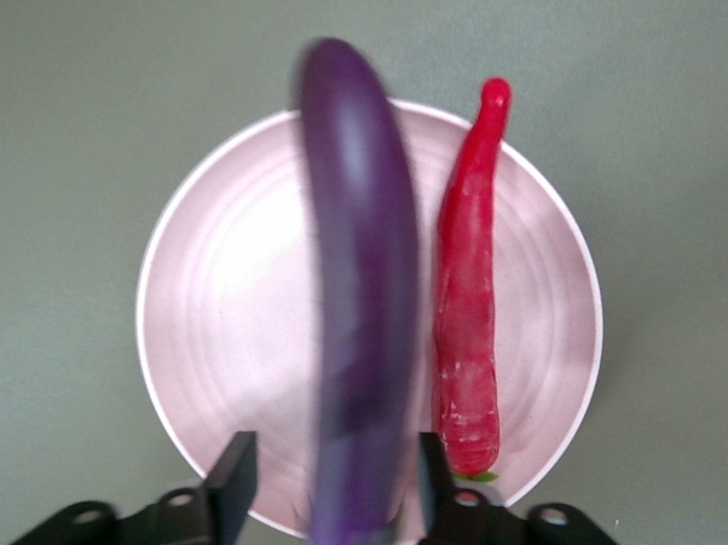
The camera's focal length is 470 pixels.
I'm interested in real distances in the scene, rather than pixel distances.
Distance (the point at (546, 88), the point at (100, 280)) - 22.4 centimetres
the point at (546, 88) camera distance - 20.0 centimetres
the point at (212, 425) distance from viewpoint - 21.5 centimetres
